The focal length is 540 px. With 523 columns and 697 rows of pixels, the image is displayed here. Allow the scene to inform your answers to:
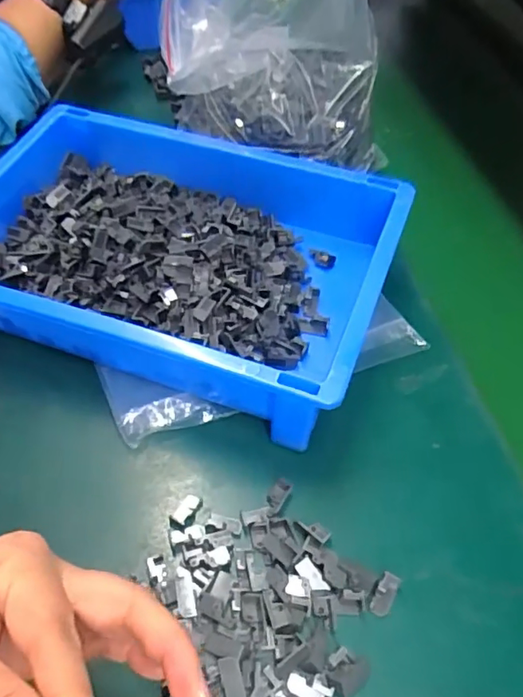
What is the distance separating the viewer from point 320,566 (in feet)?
0.963

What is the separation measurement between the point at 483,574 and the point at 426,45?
0.743 metres

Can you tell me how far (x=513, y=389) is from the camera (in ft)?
1.350

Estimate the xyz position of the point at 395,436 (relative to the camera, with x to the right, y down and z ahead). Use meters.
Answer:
(0.087, 0.059, 0.362)

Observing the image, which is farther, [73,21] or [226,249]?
[73,21]

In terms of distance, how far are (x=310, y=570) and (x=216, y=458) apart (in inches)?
3.55

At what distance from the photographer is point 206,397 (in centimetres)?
35.4

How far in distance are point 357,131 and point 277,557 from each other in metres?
0.329

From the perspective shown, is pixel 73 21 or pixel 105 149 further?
pixel 73 21

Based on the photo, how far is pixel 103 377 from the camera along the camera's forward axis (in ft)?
1.196

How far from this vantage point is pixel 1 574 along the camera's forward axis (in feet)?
0.583

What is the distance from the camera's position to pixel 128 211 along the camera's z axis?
41.6 cm

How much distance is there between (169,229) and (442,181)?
0.308 m

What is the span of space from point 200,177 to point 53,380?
0.219 m

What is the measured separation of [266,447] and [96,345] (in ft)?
0.422

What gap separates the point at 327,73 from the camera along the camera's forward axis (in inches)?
16.51

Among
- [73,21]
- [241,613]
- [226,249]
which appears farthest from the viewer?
[73,21]

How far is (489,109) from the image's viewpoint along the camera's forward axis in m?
0.779

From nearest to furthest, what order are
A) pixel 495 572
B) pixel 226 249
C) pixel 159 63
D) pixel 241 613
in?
pixel 241 613 < pixel 495 572 < pixel 226 249 < pixel 159 63

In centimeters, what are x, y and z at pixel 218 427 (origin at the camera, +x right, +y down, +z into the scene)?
(-2.9, 5.3, 35.0)

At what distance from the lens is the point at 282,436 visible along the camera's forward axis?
34.8 centimetres

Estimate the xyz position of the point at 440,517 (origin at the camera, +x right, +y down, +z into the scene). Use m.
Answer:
(0.106, 0.102, 0.326)
